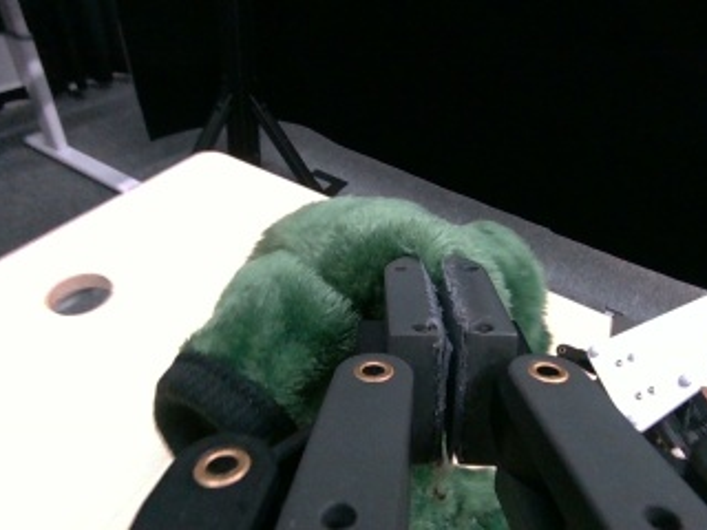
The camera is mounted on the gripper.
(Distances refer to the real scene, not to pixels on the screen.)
| range the point at column 294, row 135 to the point at column 32, row 495 | 1.8 meters |
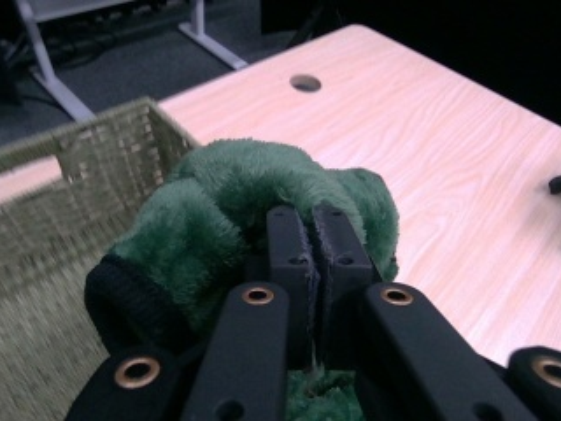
| range the point at column 104, row 218 to the plush @ column 249, row 211 | 0.3 meters |
